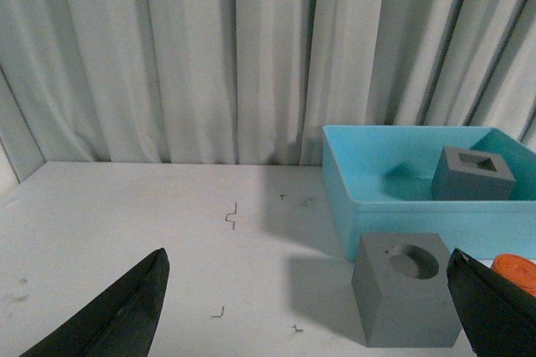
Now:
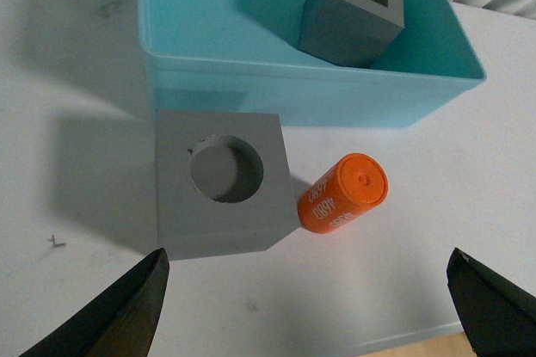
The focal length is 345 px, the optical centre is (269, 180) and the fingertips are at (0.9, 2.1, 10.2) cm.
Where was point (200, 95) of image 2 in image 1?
[380, 231]
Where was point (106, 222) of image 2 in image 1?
[326, 318]
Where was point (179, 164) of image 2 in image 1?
[382, 258]
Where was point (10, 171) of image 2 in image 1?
[266, 286]
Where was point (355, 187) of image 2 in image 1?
[515, 275]
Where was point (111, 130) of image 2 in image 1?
[320, 263]
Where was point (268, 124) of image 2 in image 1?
[432, 238]
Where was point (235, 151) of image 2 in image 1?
[413, 258]
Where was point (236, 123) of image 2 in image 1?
[411, 238]
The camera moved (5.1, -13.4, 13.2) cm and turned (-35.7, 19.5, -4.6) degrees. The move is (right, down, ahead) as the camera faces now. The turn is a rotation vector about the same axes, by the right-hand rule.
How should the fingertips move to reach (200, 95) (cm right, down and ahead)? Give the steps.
In image 1: (380, 231)
Lens distortion: small
Without the rotation = (380, 231) rotated by (35.7, -19.5, 4.6) degrees = (265, 8)
Parallax in y = 8 - 95 = -87 px
Pixels from centre = 8 - 180 = -172 px
Depth = (focal length × move down - pixels from centre × move ahead) / parallax = (345 × (-13.4) - (-172) × 13.2) / (-87) = (-4623 - (-2270.4)) / (-87) = -2352.6 / (-87) = 27.0 cm
Right of the camera = (x - centre x) × depth / focal length = (200 - 269) × 27.0 / 345 = -5.4 cm
Down from the camera = (y - centre y) × depth / focal length = (95 - 180) × 27.0 / 345 = -6.7 cm
From the fingertips = (right, down, depth) - fingertips = (-5.4, -6.7, 27.0) - (0.9, 2.1, 10.2) = (-6.3, -8.8, 16.8) cm
Is that point where the fingertips would close? no
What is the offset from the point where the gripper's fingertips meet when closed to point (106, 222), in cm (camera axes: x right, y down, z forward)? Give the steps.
In image 1: (326, 318)
Lens distortion: small
Without the rotation = (326, 318) rotated by (35.7, -19.5, 4.6) degrees = (202, 92)
Parallax in y = 92 - 222 = -130 px
Pixels from centre = 92 - 180 = -88 px
Depth = (focal length × move down - pixels from centre × move ahead) / parallax = (345 × (-13.4) - (-88) × 13.2) / (-130) = (-4623 - (-1161.6)) / (-130) = -3461.4 / (-130) = 26.6 cm
Right of the camera = (x - centre x) × depth / focal length = (106 - 269) × 26.6 / 345 = -12.6 cm
Down from the camera = (y - centre y) × depth / focal length = (222 - 180) × 26.6 / 345 = 3.2 cm
From the fingertips = (right, down, depth) - fingertips = (-12.6, 3.2, 26.6) - (0.9, 2.1, 10.2) = (-13.5, 1.1, 16.4) cm
Is that point where the fingertips would close? no
